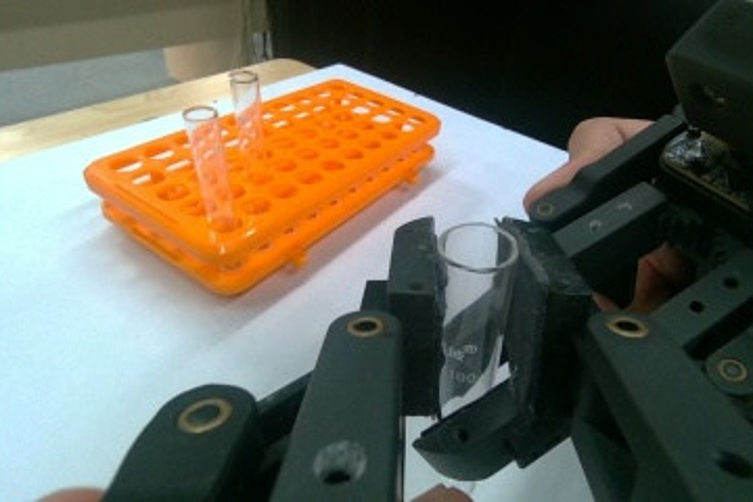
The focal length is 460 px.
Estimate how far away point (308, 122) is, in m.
0.36
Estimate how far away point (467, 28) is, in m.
1.11
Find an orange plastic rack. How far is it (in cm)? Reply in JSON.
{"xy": [350, 149], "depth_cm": 33.5}
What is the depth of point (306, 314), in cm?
27.3
